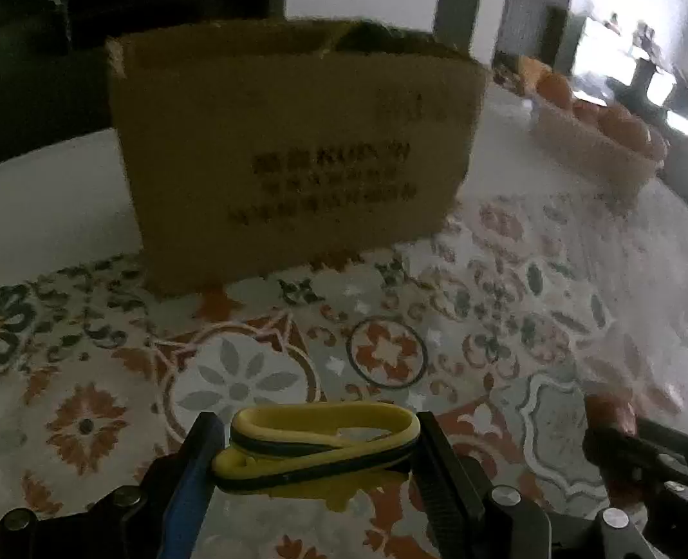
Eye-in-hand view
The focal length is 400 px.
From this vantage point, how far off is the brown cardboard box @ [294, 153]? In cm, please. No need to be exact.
22 centimetres.
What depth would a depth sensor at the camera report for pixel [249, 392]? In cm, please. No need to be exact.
21 centimetres.
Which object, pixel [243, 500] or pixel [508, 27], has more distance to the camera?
Pixel [508, 27].
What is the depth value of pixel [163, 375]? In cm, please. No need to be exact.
21 centimetres.
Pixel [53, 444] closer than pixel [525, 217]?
Yes.
